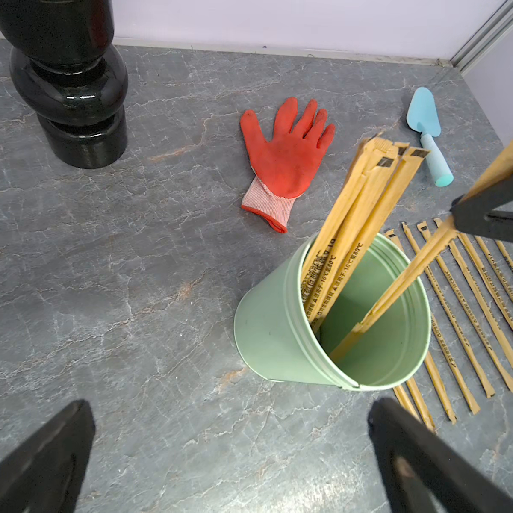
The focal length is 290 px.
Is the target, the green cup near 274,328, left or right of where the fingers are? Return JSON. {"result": "right"}
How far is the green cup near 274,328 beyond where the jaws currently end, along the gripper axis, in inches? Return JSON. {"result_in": 4.2}
